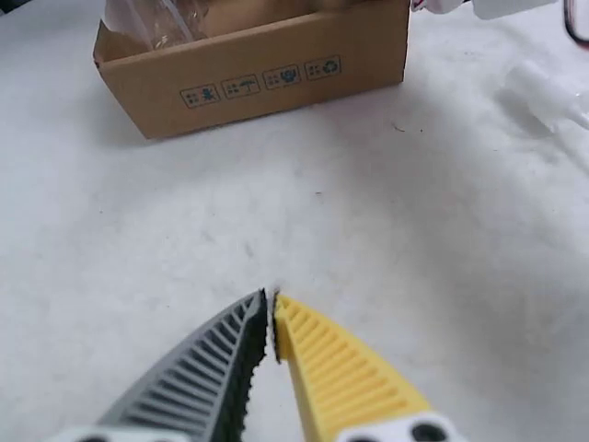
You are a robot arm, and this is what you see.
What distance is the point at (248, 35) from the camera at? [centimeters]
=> 22.5 cm
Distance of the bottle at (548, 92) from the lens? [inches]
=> 8.7 in
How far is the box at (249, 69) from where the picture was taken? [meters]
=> 0.244 m
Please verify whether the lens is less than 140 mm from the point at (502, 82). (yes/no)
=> no
